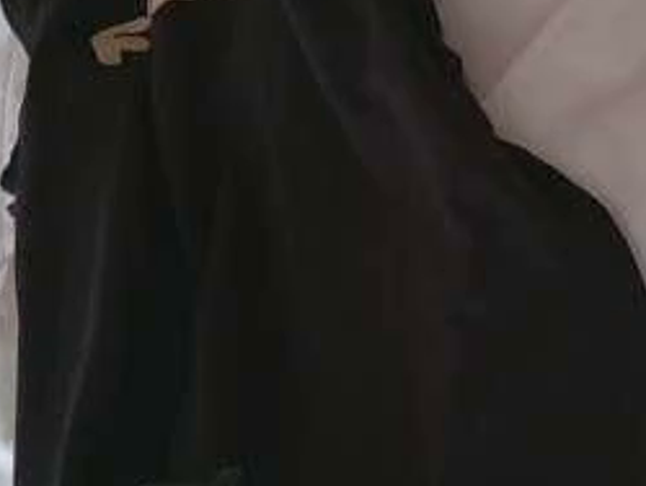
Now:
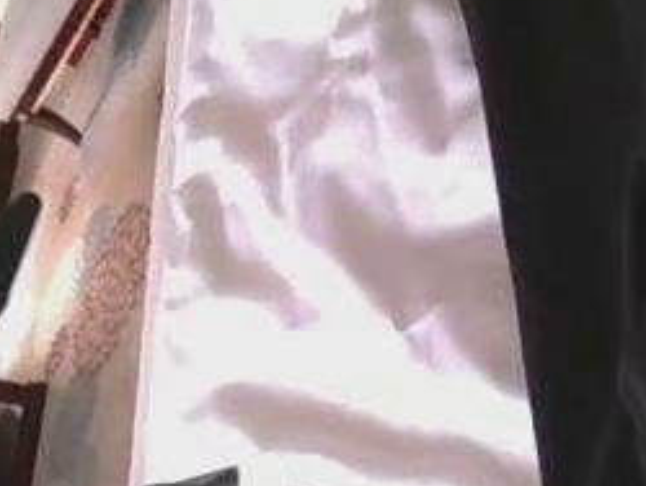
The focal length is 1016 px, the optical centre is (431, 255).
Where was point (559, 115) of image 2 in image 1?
[49, 446]
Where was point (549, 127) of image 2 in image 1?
[43, 456]
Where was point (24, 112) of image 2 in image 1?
out of view
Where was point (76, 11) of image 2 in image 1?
out of view
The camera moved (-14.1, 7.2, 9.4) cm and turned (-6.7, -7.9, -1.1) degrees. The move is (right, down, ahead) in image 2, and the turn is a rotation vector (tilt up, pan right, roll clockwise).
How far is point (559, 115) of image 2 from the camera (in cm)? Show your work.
Match in image 1: (49, 446)
Lens distortion: small
Corrected for the turn = (49, 446) rotated by (6.7, 7.9, 1.1) degrees = (204, 314)
Disparity in x = 204 − 559 = -355 px
Pixels from centre = 204 − 431 = -227 px
Depth = (focal length × move right − pixels from centre × move ahead) / disparity = (1016 × (-14.1) − (-227) × 9.4) / (-355) = (-14325.6 − (-2133.8)) / (-355) = -12191.8 / (-355) = 34.3 cm
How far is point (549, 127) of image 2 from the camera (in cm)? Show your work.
Match in image 1: (43, 456)
Lens distortion: small
Corrected for the turn = (43, 456) rotated by (6.7, 7.9, 1.1) degrees = (199, 323)
Disparity in x = 199 − 549 = -350 px
Pixels from centre = 199 − 431 = -232 px
Depth = (focal length × move right − pixels from centre × move ahead) / disparity = (1016 × (-14.1) − (-232) × 9.4) / (-350) = (-14325.6 − (-2180.8)) / (-350) = -12144.8 / (-350) = 34.7 cm
